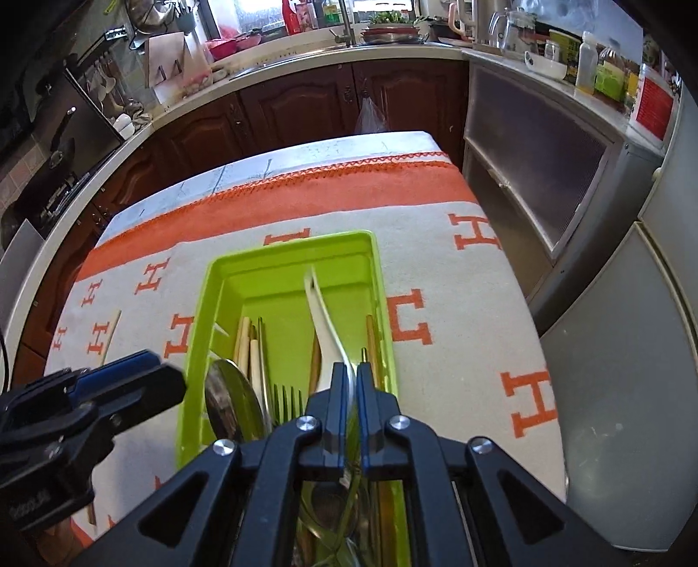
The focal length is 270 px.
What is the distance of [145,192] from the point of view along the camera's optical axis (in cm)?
63.8

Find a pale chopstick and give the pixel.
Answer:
(111,332)

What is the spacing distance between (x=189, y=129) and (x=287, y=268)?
35.62 inches

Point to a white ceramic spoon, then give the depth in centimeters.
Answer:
(323, 327), 14.7 centimeters

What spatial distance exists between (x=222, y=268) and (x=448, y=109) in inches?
36.11

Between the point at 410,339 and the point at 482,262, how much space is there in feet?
0.298

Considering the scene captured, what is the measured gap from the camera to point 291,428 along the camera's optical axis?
0.075 meters

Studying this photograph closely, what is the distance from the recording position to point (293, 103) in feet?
2.178

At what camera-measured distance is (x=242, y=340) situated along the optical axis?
6.97 inches

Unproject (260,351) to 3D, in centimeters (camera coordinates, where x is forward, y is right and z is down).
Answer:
(17.3, -6.1, 3.5)

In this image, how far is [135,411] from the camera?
0.071 metres

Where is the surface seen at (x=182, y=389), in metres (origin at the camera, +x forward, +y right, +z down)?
(0.098, -0.075, 0.040)

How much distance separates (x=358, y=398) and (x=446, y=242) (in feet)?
0.539

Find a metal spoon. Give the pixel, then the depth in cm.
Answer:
(224, 397), 11.7 cm

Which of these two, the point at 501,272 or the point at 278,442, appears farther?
the point at 501,272

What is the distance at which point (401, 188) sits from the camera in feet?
0.848

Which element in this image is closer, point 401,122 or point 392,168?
point 392,168

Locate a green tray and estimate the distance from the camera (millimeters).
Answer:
(288, 247), 171 millimeters

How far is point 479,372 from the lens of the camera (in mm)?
152

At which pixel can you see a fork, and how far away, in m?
(286, 401), 0.158 m

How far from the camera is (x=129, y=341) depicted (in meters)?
0.206

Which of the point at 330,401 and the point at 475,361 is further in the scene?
the point at 475,361
